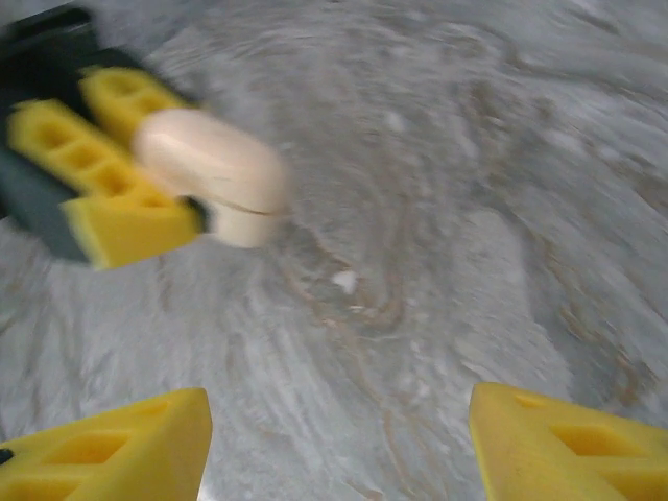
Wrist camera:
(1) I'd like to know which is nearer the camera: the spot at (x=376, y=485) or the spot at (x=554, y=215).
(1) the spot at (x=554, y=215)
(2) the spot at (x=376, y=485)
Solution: 2
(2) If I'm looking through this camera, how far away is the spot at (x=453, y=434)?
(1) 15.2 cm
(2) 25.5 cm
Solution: 2
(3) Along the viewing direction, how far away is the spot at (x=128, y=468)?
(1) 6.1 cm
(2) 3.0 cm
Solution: 1
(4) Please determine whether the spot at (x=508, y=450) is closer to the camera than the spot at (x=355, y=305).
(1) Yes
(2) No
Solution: 1
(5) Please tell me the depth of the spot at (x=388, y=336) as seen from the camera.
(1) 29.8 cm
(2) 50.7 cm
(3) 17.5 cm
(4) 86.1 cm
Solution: 1
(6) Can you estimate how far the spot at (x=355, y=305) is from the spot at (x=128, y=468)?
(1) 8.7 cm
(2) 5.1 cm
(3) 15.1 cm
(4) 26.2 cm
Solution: 4
